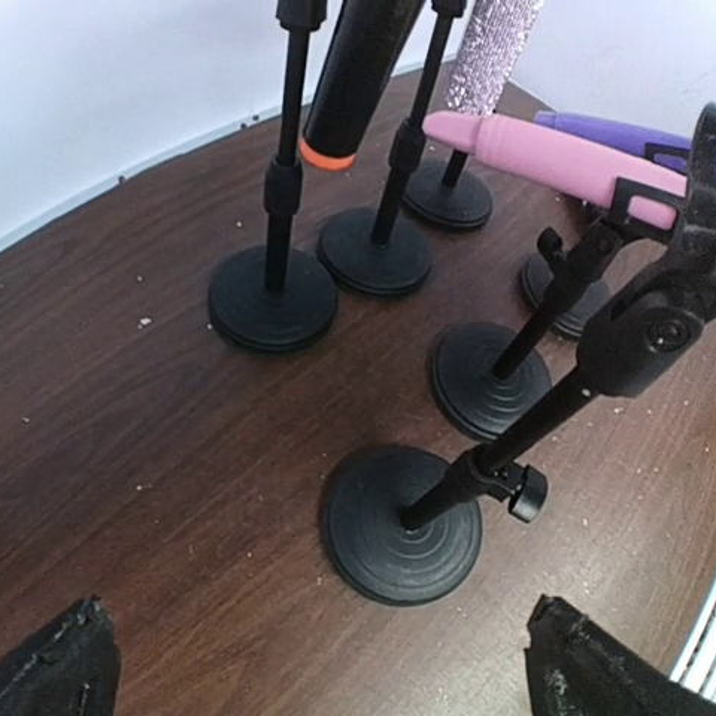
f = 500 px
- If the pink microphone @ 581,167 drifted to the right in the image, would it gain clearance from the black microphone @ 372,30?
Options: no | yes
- yes
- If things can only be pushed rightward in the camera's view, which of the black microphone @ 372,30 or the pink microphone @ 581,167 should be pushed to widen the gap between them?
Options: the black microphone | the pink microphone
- the pink microphone
